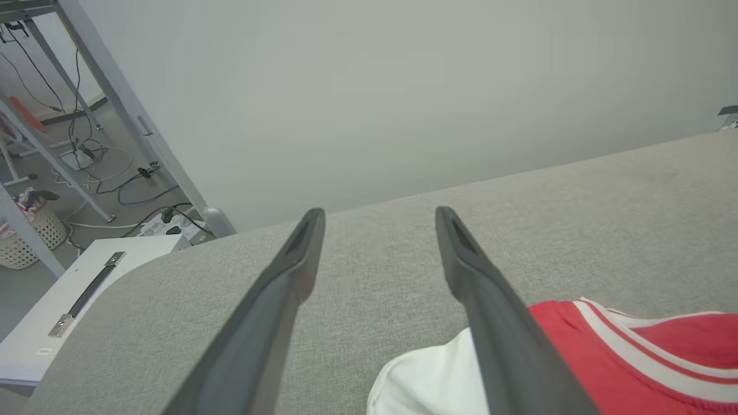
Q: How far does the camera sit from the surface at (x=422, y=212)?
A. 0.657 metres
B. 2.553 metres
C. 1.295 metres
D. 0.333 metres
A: D.
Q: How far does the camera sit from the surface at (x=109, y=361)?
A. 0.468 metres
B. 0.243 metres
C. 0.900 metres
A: B.
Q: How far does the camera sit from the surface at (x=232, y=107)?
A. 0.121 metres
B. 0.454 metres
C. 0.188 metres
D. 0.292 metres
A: B.
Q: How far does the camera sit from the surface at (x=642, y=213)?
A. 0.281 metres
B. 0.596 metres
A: A.
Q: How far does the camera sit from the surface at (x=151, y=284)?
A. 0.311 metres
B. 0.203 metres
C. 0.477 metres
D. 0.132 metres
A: A.
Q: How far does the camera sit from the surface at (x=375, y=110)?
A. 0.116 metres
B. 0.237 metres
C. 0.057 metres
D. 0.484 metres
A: D.
